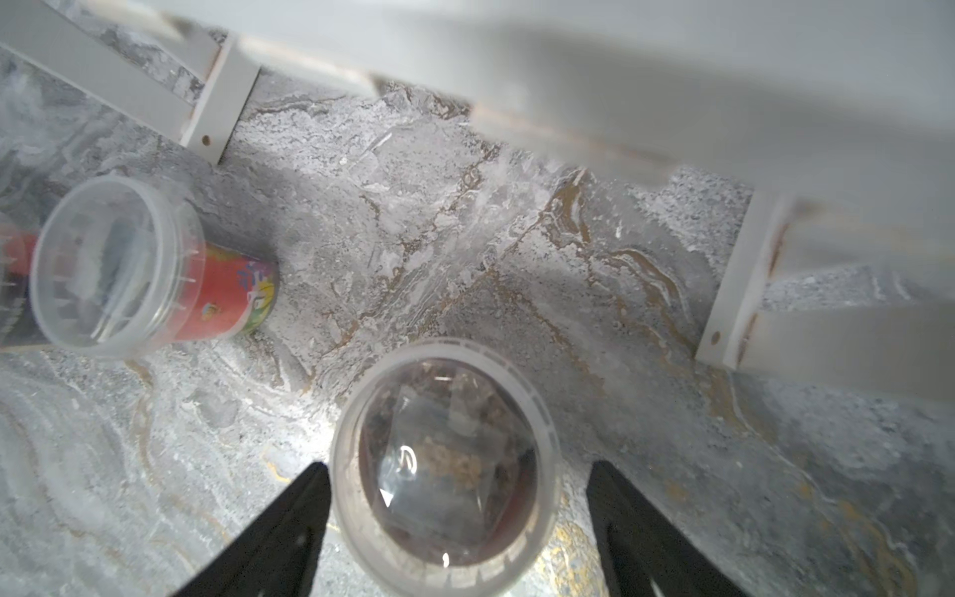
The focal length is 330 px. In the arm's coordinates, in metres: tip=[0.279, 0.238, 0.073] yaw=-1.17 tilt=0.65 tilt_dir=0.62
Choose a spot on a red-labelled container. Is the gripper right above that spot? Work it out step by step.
Red-labelled container: pixel (134, 287)
Going straight down, the gripper lands at: (486, 431)
Error right in the picture ≈ -0.130 m
Error up in the picture ≈ 0.056 m
Picture right, in the arm's axes = (cos(yaw), sin(yaw)) = (cos(-1.17), sin(-1.17)) = (0.390, -0.921)
Picture up, in the arm's axes = (-sin(yaw), cos(yaw)) = (0.921, 0.390)
Move = error right × picture right + error up × picture up = -0.130 × (0.390, -0.921) + 0.056 × (0.921, 0.390) = (0.001, 0.142) m
Goal = tip + move = (0.279, 0.238) + (0.001, 0.142) = (0.280, 0.380) m
Distance to move = √(0.001² + 0.142²) = 0.142 m
Lined up (within 0.02 m)? 0.142 ≥ 0.02, so no
